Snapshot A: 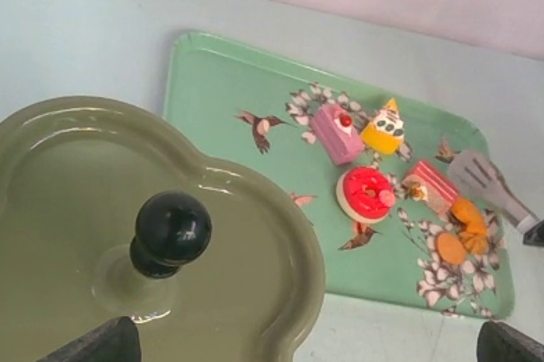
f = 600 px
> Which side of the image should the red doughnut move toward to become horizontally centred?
left
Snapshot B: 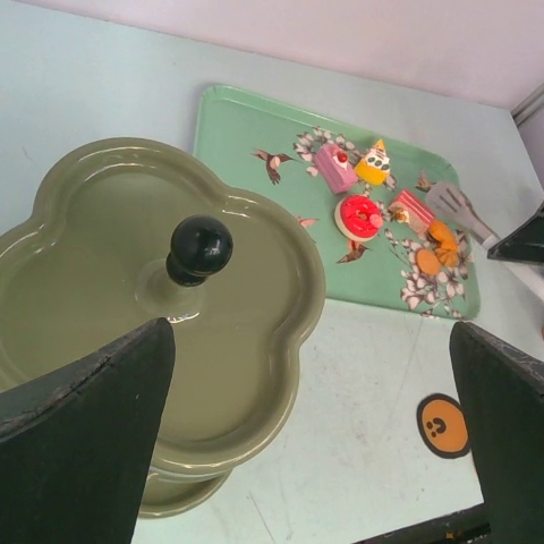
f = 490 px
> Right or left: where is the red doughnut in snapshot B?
right
